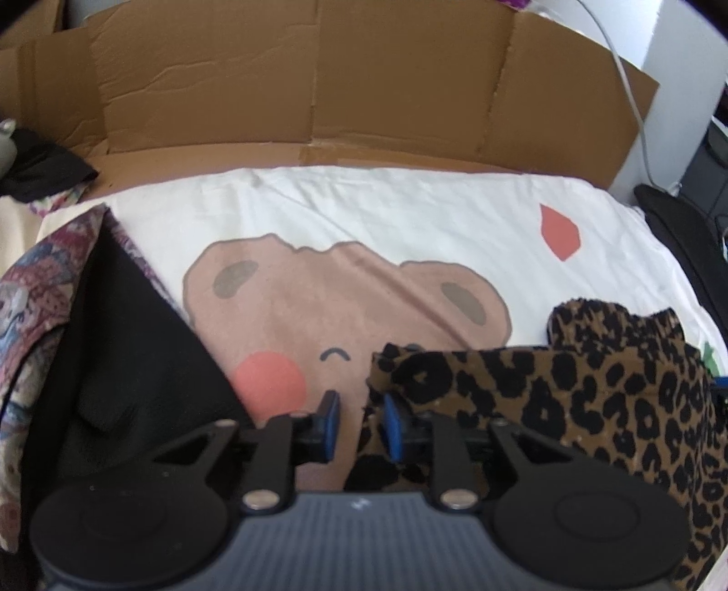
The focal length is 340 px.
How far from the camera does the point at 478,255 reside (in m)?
0.250

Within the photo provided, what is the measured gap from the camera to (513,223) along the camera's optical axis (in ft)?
0.943

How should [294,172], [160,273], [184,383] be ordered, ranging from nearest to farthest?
[184,383] < [160,273] < [294,172]

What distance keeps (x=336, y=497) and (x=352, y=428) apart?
0.097 metres

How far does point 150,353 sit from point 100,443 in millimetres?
57

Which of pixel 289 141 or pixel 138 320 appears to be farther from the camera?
pixel 289 141

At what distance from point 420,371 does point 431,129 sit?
33.7 cm

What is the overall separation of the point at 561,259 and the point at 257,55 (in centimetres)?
39.4

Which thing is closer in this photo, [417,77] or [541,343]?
[541,343]

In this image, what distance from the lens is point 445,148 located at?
0.382 metres

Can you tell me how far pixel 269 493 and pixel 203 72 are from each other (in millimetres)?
442

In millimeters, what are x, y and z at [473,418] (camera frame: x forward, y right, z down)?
(152, 55, 48)

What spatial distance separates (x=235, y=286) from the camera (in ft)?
0.662

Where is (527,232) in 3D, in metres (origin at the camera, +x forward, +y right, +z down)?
(0.284, 0.159, -0.084)

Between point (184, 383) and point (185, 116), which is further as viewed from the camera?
point (185, 116)

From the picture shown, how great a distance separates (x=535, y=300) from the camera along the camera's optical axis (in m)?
0.232

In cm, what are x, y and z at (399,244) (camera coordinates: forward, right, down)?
(24.4, 2.9, -5.6)

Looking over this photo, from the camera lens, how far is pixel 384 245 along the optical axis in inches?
9.52

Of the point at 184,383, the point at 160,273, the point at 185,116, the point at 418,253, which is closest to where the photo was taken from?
the point at 184,383

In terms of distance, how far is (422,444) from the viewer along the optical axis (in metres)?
0.094

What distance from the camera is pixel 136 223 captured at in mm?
227

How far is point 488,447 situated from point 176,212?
27.4cm

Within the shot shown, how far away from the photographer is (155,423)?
132mm
